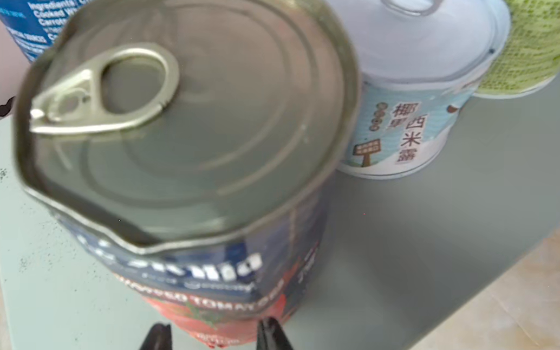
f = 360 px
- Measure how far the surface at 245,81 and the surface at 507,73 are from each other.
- around 167 mm
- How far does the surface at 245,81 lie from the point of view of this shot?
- around 72 mm
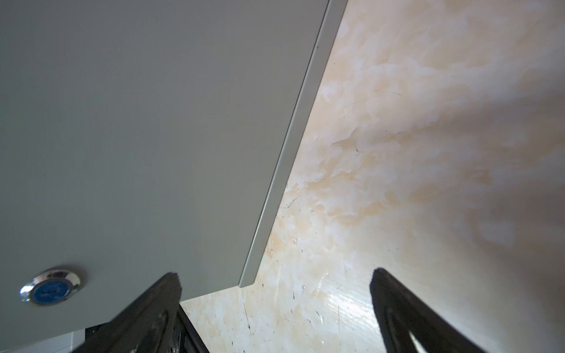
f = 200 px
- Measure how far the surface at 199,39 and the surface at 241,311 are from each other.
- around 289 mm
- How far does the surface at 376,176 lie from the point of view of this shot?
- around 150 mm
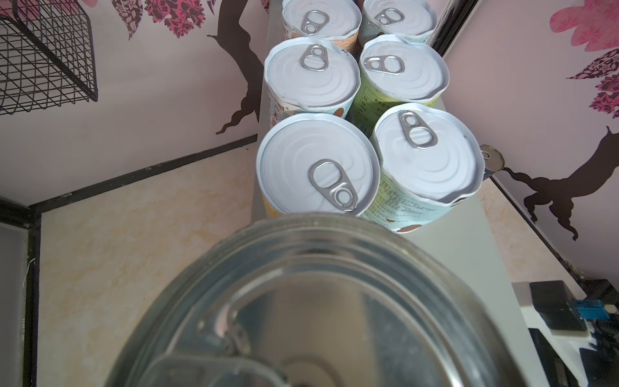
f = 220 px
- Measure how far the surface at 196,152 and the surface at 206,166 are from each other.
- around 68 mm
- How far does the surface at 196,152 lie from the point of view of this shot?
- around 609 mm
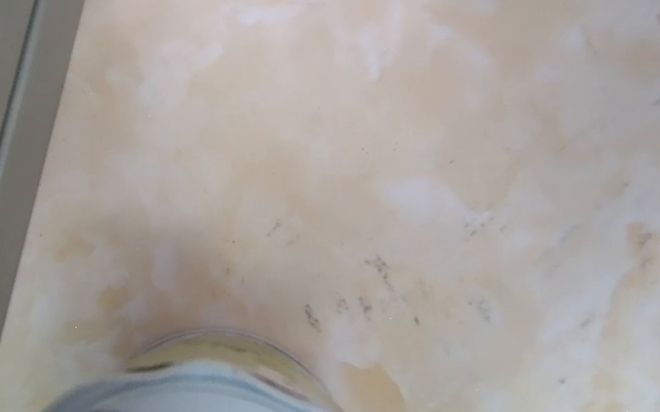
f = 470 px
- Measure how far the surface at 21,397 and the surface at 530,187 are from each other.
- around 150 mm
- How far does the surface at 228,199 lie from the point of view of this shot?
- around 132 mm
